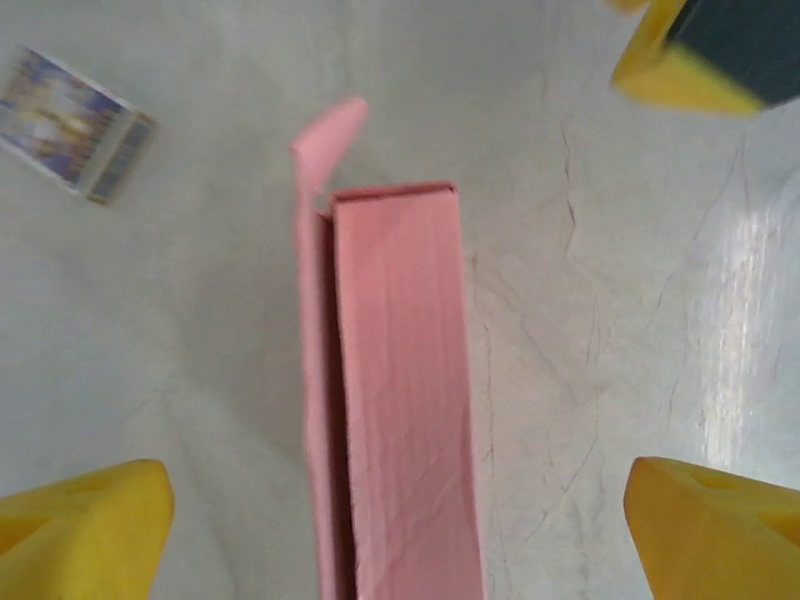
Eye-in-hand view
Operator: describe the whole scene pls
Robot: The camera looks down at a pale, veined surface with a bright patch of glare on the right. A long pink cardboard piece runs up the middle from the bottom edge, and a small box-like item with a colorful printed picture sits at upper left. Yellow gripper fingers show at the lower corners, and a blurry yellow and dark object pokes in at upper right.
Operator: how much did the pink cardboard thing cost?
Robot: Can't tell its price from a photo.
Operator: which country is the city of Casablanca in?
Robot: Morocco
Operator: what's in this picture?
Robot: A long pink cardboard box with a flap sticking up lies on a pale marbled surface, with yellow gripper parts at the frame edges.
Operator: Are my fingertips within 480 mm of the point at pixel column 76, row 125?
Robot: yes
